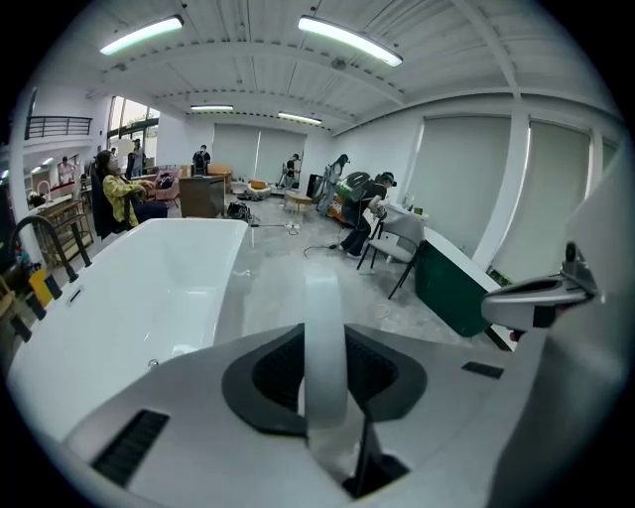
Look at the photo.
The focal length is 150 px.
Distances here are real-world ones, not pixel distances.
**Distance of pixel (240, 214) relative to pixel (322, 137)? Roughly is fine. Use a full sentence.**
Pixel (240, 214) lies at a distance from pixel (322, 137) of about 444 cm.

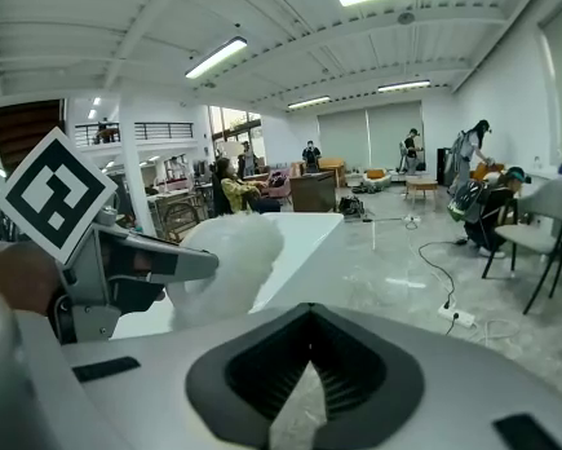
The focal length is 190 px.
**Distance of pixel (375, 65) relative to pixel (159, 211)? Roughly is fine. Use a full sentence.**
Pixel (375, 65) lies at a distance from pixel (159, 211) of about 498 cm.

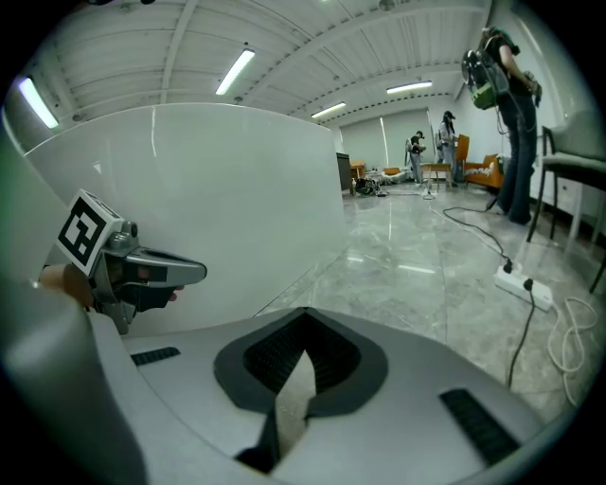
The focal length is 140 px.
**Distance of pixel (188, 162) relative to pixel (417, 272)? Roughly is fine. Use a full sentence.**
Pixel (188, 162) lies at a distance from pixel (417, 272) of about 68 cm.

